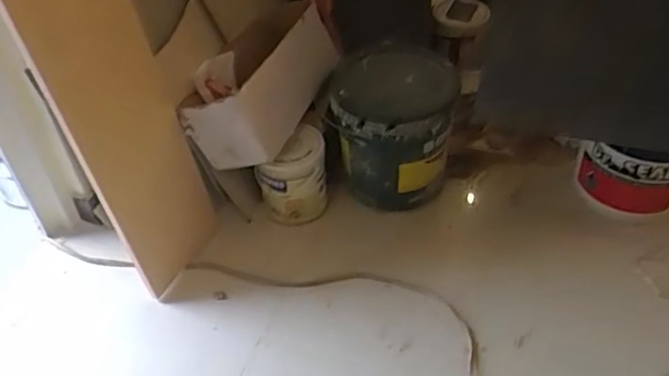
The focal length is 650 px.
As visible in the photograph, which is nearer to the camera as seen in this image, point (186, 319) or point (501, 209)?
point (186, 319)

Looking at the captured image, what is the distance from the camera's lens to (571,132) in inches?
64.62

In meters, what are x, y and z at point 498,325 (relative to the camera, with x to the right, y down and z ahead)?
(0.356, 0.299, 1.409)

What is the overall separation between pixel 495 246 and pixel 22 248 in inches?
52.41

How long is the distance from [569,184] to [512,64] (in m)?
0.34

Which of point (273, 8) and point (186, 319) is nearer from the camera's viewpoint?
point (186, 319)

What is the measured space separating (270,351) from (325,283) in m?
0.20

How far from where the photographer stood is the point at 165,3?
5.044ft

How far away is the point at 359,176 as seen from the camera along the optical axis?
5.248 ft

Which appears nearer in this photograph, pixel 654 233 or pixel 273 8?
pixel 654 233

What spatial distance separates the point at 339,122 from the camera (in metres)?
1.47

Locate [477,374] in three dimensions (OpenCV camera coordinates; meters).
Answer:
(0.294, 0.383, 1.329)

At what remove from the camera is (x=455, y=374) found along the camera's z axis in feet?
4.35

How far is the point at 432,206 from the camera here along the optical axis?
1.62 m

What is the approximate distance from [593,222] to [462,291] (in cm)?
40.3

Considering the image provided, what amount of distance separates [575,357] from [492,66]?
2.402ft

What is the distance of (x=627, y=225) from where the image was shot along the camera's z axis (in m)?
1.55

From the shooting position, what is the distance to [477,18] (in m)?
1.96

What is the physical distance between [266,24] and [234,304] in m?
0.74

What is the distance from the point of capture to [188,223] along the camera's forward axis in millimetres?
1529

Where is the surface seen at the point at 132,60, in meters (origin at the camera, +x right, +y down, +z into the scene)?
(-0.395, -0.250, 1.268)
